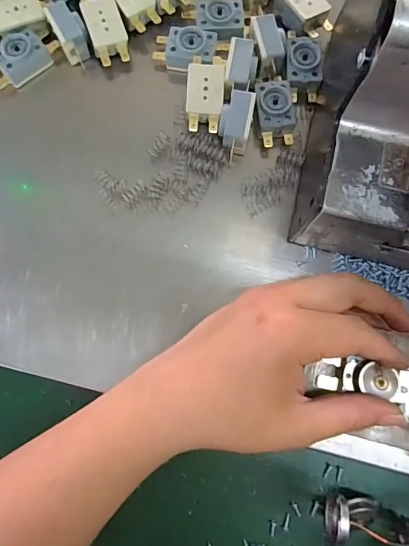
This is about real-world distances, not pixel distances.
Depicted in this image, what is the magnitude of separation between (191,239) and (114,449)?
141 mm

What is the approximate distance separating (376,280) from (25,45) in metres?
0.309

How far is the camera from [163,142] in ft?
0.970

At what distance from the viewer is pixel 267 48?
29.3 centimetres

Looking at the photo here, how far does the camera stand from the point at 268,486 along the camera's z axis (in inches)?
11.40

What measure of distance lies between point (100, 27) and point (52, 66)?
5.2 centimetres

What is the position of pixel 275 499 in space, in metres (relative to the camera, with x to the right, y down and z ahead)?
(0.047, 0.149, 0.288)

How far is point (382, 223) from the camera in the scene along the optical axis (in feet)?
0.705

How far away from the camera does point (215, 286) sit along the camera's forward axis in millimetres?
288

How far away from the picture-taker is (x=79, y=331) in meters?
0.285

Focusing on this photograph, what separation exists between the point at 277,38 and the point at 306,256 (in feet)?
0.530

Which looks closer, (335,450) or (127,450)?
(127,450)

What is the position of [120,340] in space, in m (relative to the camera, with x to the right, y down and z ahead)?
(-0.056, 0.044, 0.280)

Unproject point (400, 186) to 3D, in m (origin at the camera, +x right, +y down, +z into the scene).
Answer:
(0.103, -0.046, 0.216)

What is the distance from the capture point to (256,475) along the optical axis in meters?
0.291

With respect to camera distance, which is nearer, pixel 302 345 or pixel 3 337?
pixel 302 345

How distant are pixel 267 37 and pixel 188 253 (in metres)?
0.169

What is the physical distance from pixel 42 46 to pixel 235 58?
14.9cm

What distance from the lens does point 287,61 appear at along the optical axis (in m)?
0.298

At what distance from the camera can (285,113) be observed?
292mm

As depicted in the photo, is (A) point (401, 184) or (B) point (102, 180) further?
(B) point (102, 180)
